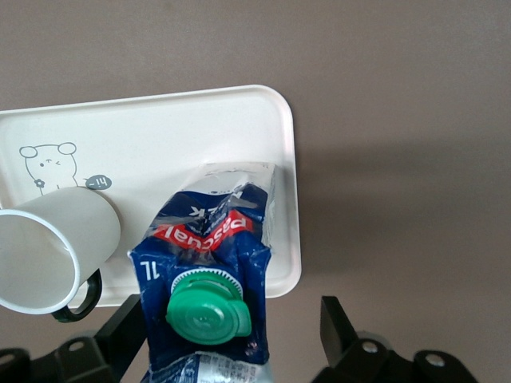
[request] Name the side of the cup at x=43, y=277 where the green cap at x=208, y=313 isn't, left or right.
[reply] left
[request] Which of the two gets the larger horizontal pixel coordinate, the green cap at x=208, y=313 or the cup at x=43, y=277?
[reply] the green cap
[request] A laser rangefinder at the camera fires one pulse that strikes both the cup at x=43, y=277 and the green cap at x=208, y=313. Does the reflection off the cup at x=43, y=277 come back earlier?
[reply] no
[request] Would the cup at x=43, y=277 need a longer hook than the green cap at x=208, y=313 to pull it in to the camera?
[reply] yes
